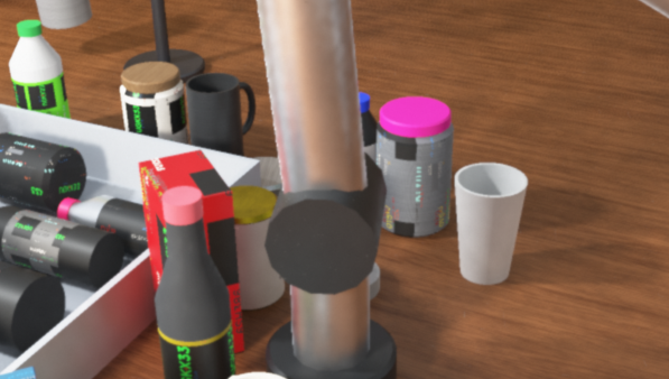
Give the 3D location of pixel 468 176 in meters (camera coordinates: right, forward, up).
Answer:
(0.140, 1.063, 0.013)

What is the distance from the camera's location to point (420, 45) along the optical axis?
1.672 m

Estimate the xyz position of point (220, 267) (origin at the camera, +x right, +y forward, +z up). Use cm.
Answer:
(-10.3, 91.7, -7.0)

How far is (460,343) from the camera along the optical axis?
0.980 meters

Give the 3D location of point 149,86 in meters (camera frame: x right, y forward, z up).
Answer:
(-0.229, 1.259, 0.127)

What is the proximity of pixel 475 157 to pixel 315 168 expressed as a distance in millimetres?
562

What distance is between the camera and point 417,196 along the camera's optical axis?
111.8 cm

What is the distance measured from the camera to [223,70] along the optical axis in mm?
1594

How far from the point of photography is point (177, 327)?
0.796 metres

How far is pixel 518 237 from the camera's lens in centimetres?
114.8

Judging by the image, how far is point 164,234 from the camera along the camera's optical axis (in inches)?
35.24

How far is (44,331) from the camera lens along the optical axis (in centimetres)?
97.3

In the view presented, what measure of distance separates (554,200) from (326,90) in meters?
0.535

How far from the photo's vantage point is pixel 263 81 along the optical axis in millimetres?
1552
